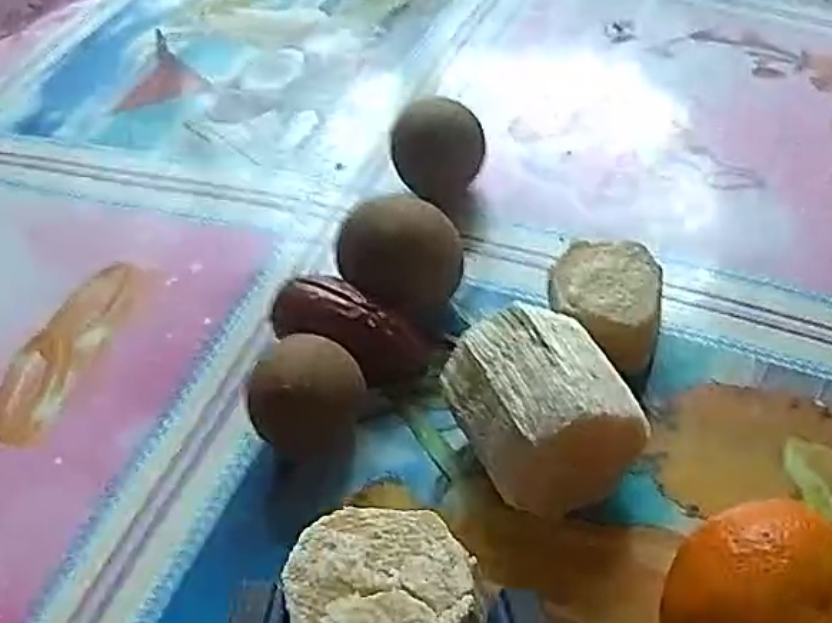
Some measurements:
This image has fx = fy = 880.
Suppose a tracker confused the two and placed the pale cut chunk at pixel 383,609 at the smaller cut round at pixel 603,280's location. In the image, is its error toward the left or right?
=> right
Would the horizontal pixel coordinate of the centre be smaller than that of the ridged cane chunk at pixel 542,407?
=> yes
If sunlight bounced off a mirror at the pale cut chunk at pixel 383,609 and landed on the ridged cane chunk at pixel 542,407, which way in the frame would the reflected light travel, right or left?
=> right
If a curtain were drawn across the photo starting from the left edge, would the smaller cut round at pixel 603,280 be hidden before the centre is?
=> no
